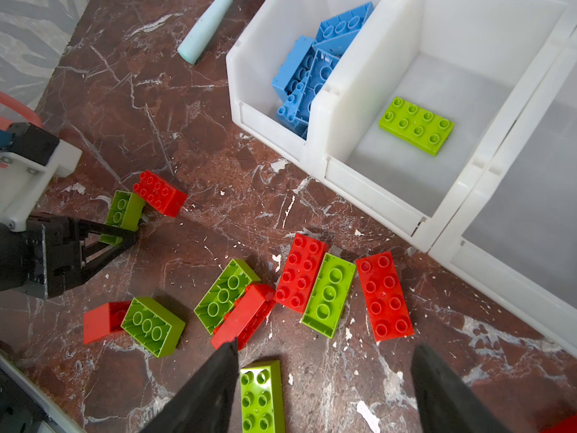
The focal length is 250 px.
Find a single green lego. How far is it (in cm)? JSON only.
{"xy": [417, 125], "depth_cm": 23.9}
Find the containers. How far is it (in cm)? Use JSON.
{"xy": [376, 190], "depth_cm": 20.6}
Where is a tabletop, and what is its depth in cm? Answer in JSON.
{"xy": [244, 201], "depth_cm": 29.4}
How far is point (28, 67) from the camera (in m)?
0.508
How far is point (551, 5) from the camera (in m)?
0.168
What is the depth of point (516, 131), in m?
0.154
